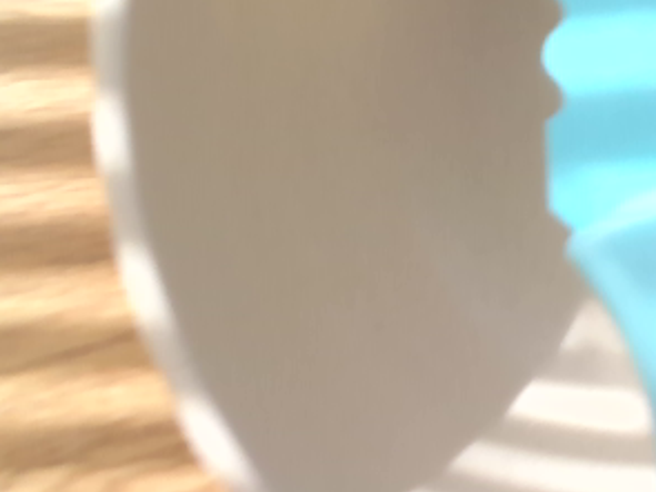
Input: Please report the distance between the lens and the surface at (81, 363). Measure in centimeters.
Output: ~27.4 centimeters
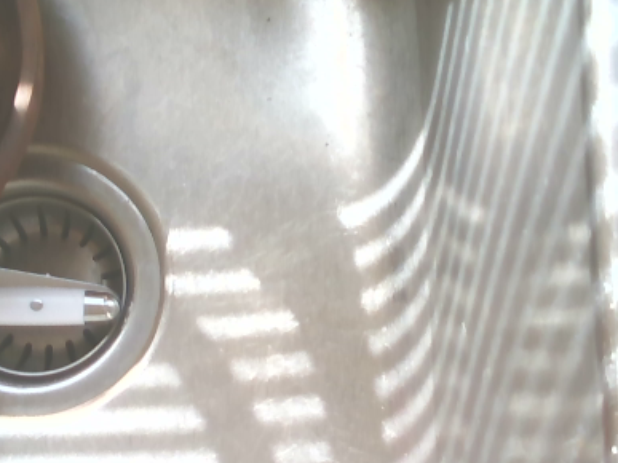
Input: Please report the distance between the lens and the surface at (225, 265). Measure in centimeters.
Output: ~40.1 centimeters
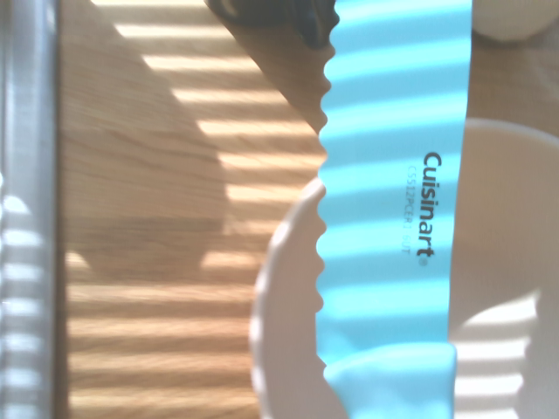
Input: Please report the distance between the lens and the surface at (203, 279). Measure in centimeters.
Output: ~31.7 centimeters
